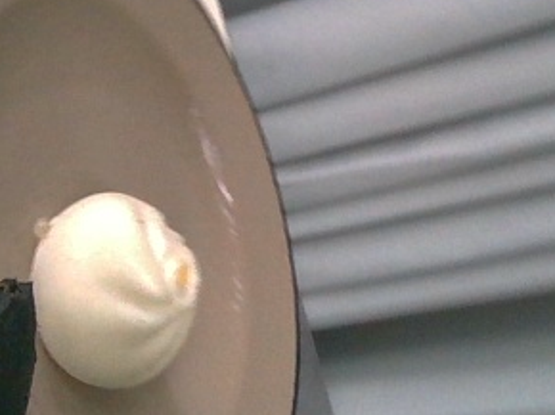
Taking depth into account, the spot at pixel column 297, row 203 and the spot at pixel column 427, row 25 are 14.0 cm apart.
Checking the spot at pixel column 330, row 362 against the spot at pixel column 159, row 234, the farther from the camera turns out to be the spot at pixel column 330, row 362.
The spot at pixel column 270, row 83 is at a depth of 47.8 cm.
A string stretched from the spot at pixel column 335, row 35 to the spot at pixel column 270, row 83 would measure 5.3 cm.
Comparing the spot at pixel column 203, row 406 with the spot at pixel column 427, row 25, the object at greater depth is the spot at pixel column 427, row 25.
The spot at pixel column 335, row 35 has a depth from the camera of 45.4 cm.
